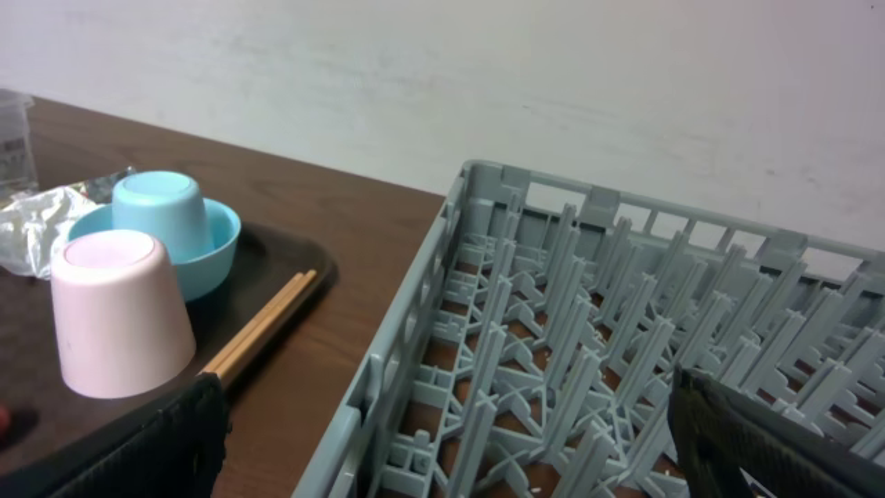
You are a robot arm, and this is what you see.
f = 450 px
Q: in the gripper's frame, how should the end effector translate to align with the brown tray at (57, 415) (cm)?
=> 21.9 centimeters left, 12.2 centimeters down
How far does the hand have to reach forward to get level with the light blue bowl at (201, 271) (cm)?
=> 22.6 centimeters
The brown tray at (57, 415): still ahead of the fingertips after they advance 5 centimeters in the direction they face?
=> Yes
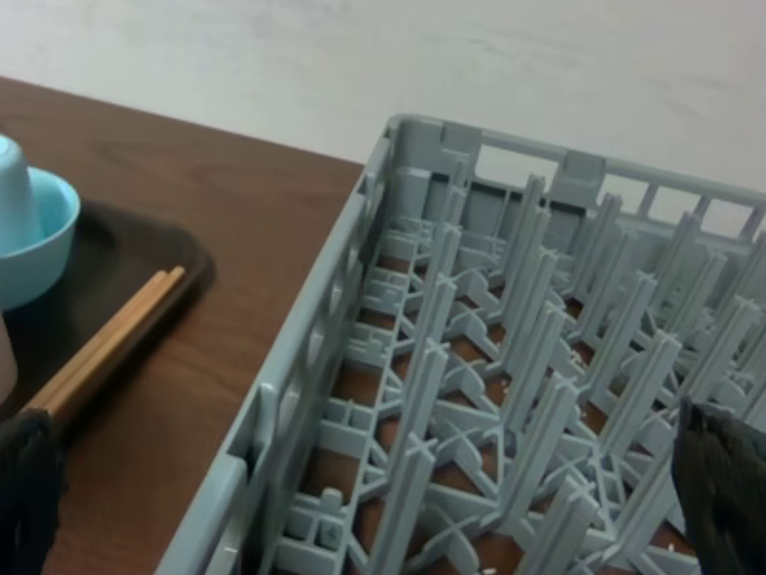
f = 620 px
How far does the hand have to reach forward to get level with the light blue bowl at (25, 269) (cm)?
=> 22.6 centimeters
